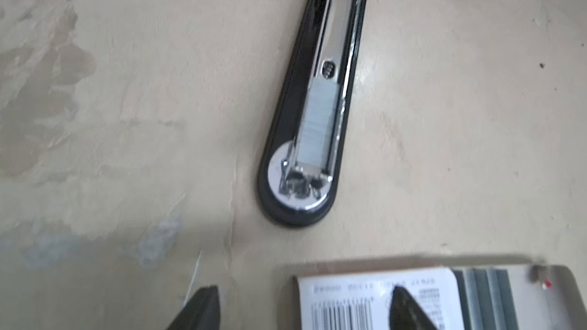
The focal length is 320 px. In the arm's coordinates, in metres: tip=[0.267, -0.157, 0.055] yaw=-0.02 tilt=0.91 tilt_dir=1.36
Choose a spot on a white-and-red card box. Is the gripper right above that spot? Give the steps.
White-and-red card box: pixel (351, 321)
Going straight down, the gripper lands at: (274, 298)
Offset right in the image ≈ 0.029 m
Offset up in the image ≈ -0.008 m
Image right, in the arm's axes = (cos(yaw), sin(yaw)) = (cos(-0.02), sin(-0.02)) = (1.000, -0.020)
Image up, in the arm's axes = (-sin(yaw), cos(yaw)) = (0.020, 1.000)
Move = offset right × image right + offset up × image up = 0.029 × (1.000, -0.020) + (-0.008) × (0.020, 1.000) = (0.029, -0.009) m
New position = tip + move = (0.267, -0.157) + (0.029, -0.009) = (0.296, -0.166) m
Distance to move = √(0.029² + (-0.009)²) = 0.030 m
Lined up (within 0.02 m)? 0.030 ≥ 0.02, so no
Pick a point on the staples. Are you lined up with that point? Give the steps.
Staples: pixel (489, 316)
Going straight down, the gripper lands at: (274, 298)
Offset right in the image ≈ 0.100 m
Offset up in the image ≈ -0.009 m
Image right, in the arm's axes = (cos(yaw), sin(yaw)) = (cos(-0.02), sin(-0.02)) = (1.000, -0.020)
Image up, in the arm's axes = (-sin(yaw), cos(yaw)) = (0.020, 1.000)
Move = offset right × image right + offset up × image up = 0.100 × (1.000, -0.020) + (-0.009) × (0.020, 1.000) = (0.100, -0.011) m
New position = tip + move = (0.267, -0.157) + (0.100, -0.011) = (0.367, -0.168) m
Distance to move = √(0.100² + (-0.011)²) = 0.101 m
Lined up (within 0.02 m)? 0.101 ≥ 0.02, so no
